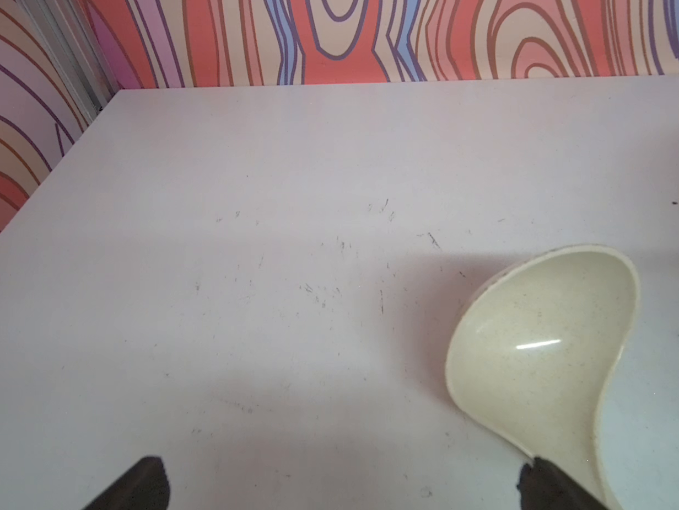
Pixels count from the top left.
The TCP must translate sideways to align with the cream ladle, by 3.8 in to the right.
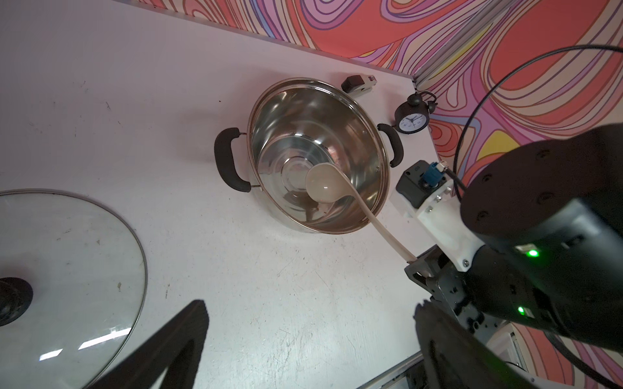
The TCP must translate sideways to align with the cream ladle, by 1.1 in to the right.
